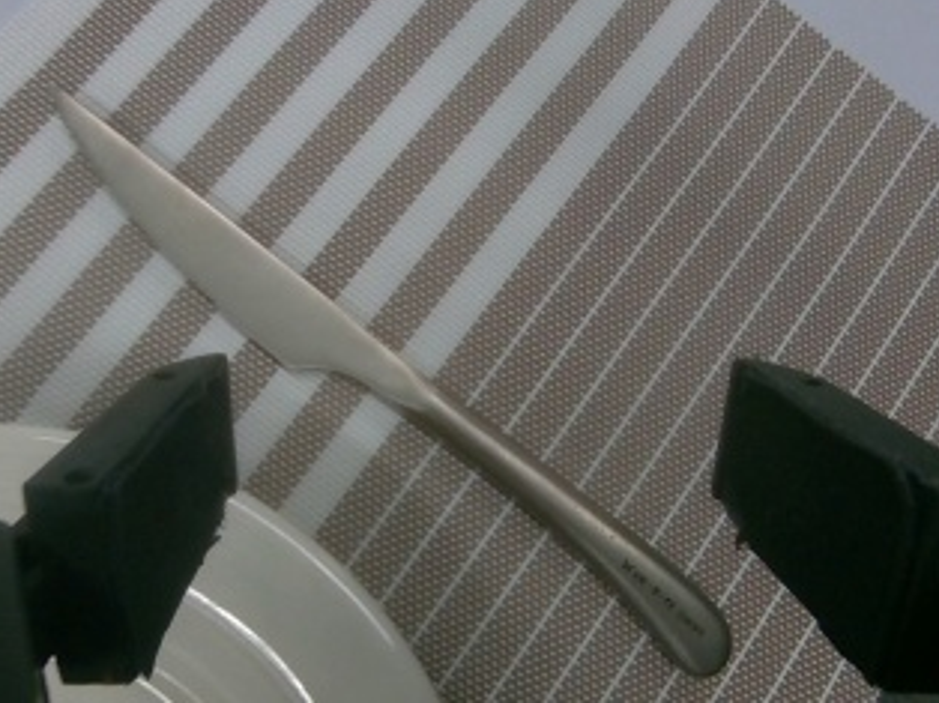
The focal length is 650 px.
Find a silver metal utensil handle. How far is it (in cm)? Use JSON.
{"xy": [677, 614], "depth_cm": 17.0}
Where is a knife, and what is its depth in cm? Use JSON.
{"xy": [282, 312], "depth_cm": 17.3}
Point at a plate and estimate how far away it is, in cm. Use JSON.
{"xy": [282, 635], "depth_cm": 13.9}
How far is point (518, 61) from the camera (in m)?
0.187
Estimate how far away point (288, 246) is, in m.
0.176
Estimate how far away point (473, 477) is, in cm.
17.4
